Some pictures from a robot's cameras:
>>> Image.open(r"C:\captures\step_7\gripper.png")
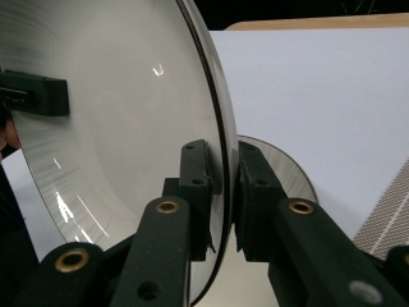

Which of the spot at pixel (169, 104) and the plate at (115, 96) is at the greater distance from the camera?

the plate at (115, 96)

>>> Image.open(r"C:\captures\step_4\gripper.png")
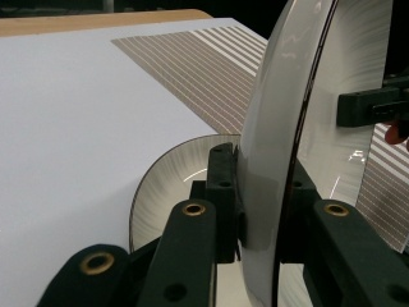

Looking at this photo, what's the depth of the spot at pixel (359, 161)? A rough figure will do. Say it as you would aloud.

two hundred two millimetres

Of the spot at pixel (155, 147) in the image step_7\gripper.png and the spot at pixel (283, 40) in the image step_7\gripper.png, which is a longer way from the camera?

the spot at pixel (283, 40) in the image step_7\gripper.png

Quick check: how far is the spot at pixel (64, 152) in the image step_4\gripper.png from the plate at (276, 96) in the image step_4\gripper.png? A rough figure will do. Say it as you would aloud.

two hundred forty millimetres

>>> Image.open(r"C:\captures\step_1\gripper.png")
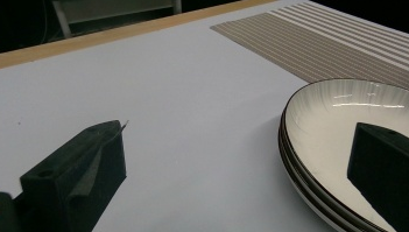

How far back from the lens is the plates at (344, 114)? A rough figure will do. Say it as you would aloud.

two hundred sixty-three millimetres

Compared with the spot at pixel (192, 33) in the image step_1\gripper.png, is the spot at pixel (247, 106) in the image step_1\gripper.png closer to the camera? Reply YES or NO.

YES

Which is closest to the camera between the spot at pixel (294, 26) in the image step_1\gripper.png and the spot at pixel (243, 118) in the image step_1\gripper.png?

the spot at pixel (243, 118) in the image step_1\gripper.png

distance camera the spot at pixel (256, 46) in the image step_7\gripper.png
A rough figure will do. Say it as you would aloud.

four hundred seventy-four millimetres

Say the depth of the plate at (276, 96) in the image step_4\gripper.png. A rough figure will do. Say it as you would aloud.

sixty-eight millimetres

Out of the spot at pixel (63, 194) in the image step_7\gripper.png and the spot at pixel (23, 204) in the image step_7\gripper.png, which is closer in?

the spot at pixel (63, 194) in the image step_7\gripper.png

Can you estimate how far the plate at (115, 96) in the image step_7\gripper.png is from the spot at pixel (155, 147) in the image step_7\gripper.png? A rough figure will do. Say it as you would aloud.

forty-four millimetres

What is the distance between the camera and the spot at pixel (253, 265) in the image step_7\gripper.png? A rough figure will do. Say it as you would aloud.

one hundred eighty-one millimetres

